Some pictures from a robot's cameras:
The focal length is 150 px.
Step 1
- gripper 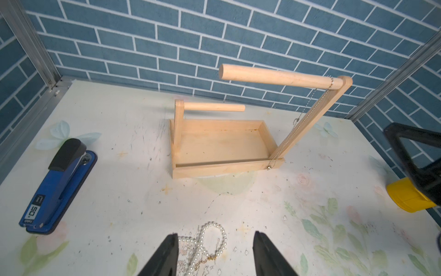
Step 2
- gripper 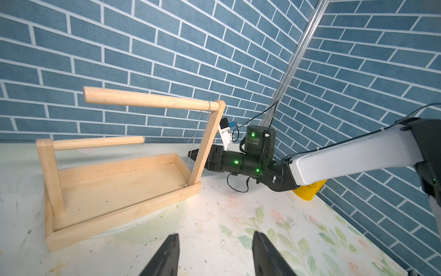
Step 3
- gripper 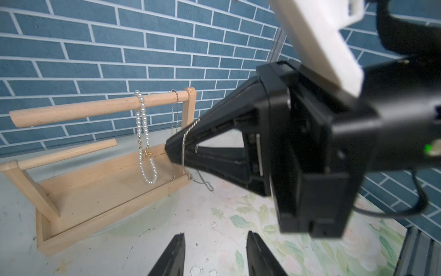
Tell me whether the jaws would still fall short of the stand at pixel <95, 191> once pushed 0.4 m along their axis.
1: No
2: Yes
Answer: 1: No
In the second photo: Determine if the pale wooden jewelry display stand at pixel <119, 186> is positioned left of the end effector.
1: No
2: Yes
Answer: 2: Yes
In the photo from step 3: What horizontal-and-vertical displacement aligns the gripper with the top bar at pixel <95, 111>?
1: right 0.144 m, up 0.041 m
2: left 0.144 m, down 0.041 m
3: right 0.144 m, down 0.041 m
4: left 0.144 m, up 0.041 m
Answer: 4: left 0.144 m, up 0.041 m
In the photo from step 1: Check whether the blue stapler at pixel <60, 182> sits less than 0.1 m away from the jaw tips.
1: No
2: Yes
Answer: 1: No
